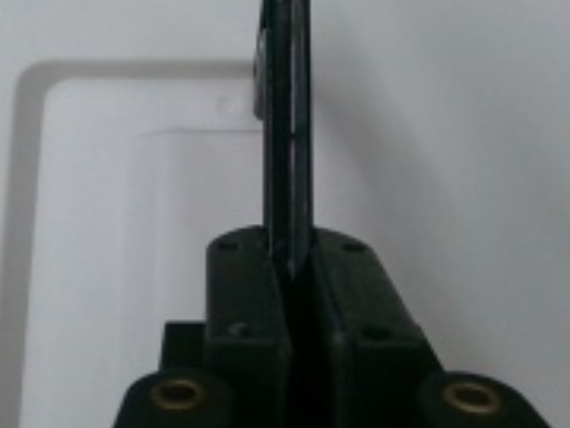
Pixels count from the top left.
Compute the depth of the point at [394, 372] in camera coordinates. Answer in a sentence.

The z-distance from the camera to the point at [394, 372] is 7.6 cm.

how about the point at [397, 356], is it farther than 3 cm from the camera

yep

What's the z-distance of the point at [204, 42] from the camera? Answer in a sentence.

In camera coordinates, the point at [204, 42] has a depth of 16.5 cm.

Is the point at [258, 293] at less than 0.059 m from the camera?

nope

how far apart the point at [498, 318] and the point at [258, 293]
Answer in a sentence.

As the crow flies, the point at [498, 318] to the point at [258, 293] is 7.3 cm.

